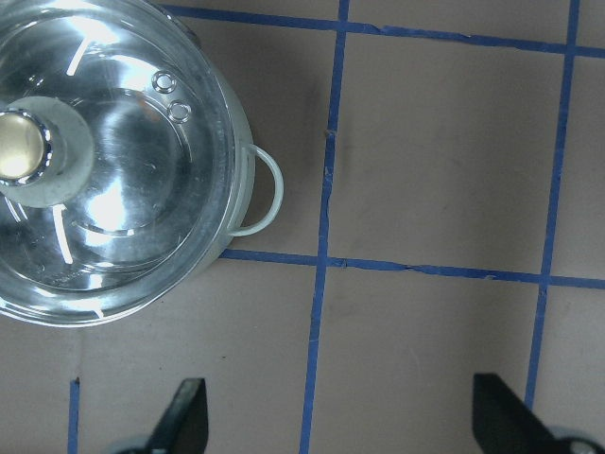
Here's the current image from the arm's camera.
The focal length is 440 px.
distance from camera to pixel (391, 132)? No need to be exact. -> 448 mm
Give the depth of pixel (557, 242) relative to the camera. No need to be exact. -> 460 mm
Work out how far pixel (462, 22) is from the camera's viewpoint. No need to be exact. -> 442 mm
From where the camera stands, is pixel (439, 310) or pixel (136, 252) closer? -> pixel (136, 252)
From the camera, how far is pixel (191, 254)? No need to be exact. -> 326 mm
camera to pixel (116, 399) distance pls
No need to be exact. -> 460 mm
